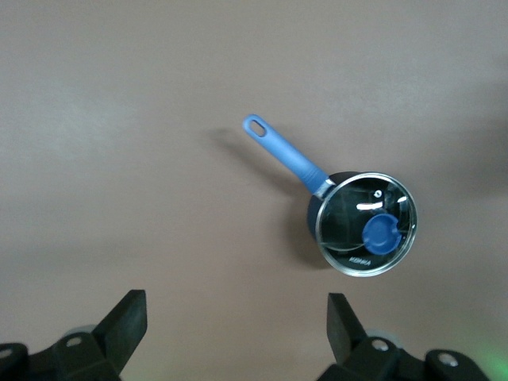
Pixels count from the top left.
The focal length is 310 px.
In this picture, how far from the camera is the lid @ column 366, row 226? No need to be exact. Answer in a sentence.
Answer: The image puts the lid @ column 366, row 226 at a depth of 46 cm.
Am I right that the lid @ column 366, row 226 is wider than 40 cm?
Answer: no
